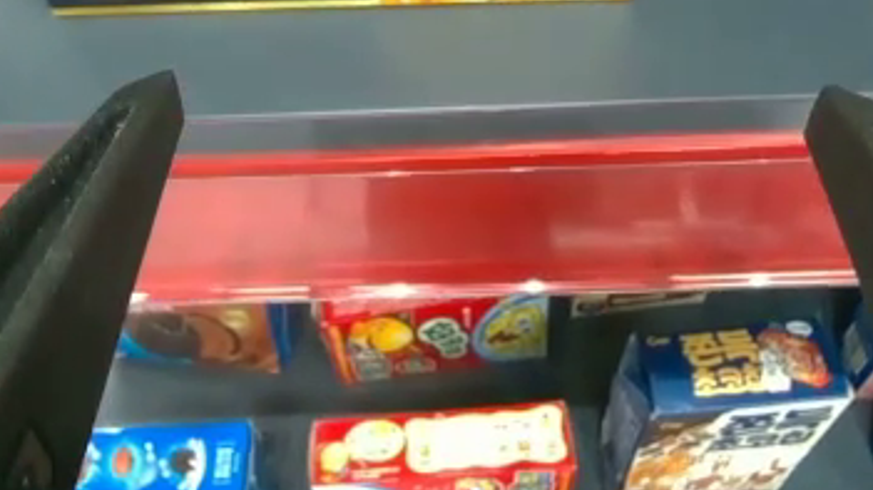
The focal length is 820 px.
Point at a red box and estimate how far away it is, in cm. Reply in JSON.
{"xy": [471, 466], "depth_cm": 45.1}
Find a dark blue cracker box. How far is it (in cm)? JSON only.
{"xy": [732, 394], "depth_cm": 40.6}
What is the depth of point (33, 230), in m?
0.093
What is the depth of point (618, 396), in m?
0.452
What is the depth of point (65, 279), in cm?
8.6
